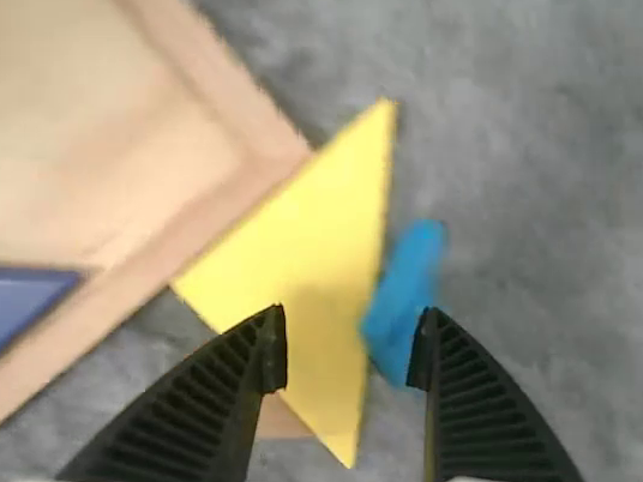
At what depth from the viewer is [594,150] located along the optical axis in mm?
146

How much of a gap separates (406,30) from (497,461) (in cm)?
10.0

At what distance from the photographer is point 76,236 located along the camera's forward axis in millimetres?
130

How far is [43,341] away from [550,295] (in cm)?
13.1

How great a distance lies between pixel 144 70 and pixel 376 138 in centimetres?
5.6

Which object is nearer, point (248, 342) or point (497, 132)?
point (248, 342)

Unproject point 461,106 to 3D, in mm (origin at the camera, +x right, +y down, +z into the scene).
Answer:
(36, -35, 138)

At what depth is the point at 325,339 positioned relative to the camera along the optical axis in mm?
137

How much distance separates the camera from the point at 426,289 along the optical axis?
0.139 m

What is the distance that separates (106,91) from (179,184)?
26 mm

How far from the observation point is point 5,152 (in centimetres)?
12.5

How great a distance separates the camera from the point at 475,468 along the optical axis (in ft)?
0.266

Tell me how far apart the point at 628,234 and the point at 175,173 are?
0.406 feet

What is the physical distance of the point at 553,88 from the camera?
14.1cm

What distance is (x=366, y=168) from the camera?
13.0 cm

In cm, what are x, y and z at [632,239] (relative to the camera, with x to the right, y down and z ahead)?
(8.8, -0.1, 15.2)

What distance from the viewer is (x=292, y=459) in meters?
0.150

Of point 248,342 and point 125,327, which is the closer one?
point 248,342

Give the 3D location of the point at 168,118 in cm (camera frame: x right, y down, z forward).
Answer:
(-3.6, -2.9, 12.8)

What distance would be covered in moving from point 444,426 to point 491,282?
68 millimetres
